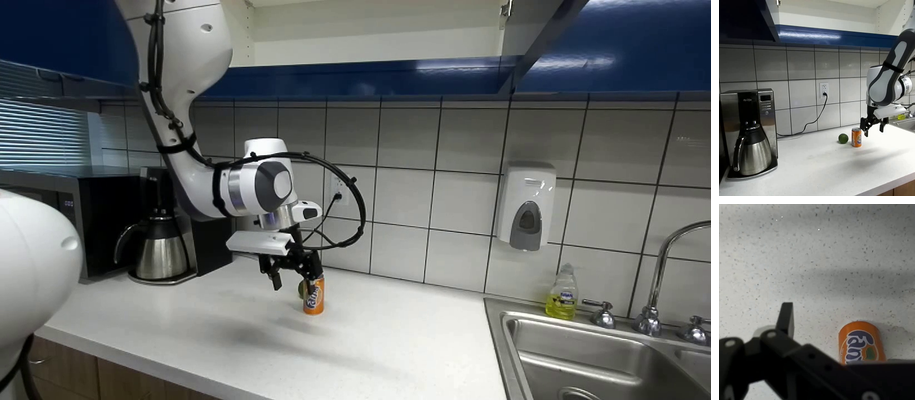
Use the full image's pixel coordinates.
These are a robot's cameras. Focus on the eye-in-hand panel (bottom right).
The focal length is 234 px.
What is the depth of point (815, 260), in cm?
27.3
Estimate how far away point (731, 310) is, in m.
0.324
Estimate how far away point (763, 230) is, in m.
0.260
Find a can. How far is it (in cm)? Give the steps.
Position in the image: (860, 342)
Endpoints: (838, 343), (881, 340)
Apparent span = √((881 − 838)² + (343 − 340)²) = 43 px
Actual span ≈ 5.5 cm
Depth = focal length × actual span ÷ apparent span = 234 × 5.5 ÷ 43 = 29.9 cm
